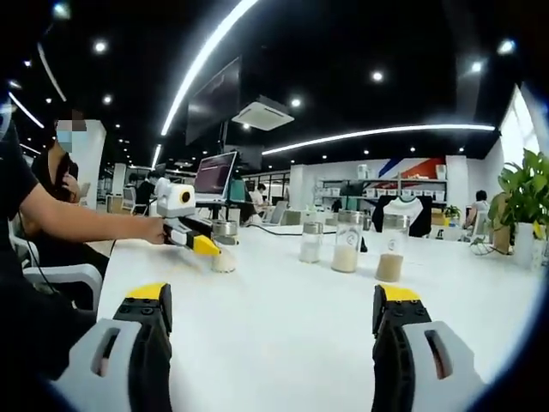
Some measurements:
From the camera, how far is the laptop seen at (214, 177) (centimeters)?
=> 88.3 cm
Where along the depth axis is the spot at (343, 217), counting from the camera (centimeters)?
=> 32.5 cm
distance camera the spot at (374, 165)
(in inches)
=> 186.5 in
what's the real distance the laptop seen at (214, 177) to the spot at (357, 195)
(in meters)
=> 3.426 m
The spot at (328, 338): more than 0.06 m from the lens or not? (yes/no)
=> yes
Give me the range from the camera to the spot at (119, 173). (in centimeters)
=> 452.7 cm
